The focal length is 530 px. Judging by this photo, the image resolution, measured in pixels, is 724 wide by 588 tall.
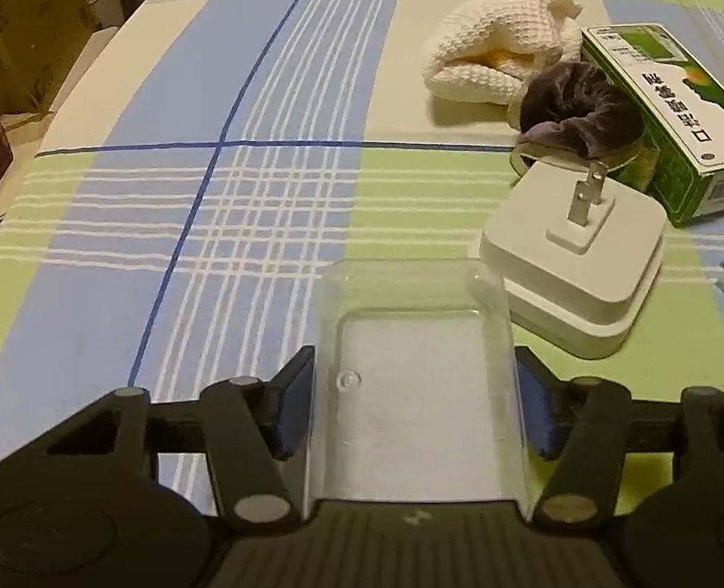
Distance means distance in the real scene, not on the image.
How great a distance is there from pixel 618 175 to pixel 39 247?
0.859ft

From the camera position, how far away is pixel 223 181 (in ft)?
0.759

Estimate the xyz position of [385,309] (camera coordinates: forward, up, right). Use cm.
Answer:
(17.6, -0.5, 0.8)

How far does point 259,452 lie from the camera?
0.081m

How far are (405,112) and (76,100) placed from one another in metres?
0.215

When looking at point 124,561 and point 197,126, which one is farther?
point 197,126

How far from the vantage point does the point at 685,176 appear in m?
0.176

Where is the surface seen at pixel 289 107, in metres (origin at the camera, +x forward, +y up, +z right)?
(0.256, 0.094, -0.038)

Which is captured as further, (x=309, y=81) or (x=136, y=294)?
(x=309, y=81)

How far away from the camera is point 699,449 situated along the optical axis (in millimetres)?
68

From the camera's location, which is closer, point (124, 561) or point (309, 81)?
point (124, 561)

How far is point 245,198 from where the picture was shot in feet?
0.735

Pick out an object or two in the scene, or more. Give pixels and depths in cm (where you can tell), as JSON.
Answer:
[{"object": "white plug adapter", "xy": [575, 270], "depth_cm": 15.5}, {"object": "cream knitted cloth", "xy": [502, 45], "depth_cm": 20.6}, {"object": "purple scrunchie", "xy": [579, 112], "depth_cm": 18.8}, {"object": "clear plastic box", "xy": [414, 347]}]

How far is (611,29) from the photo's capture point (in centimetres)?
22.3

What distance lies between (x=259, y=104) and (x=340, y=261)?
0.378 feet

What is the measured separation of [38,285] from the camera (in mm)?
210

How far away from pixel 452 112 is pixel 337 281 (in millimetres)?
110

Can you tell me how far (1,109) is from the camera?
0.788 meters
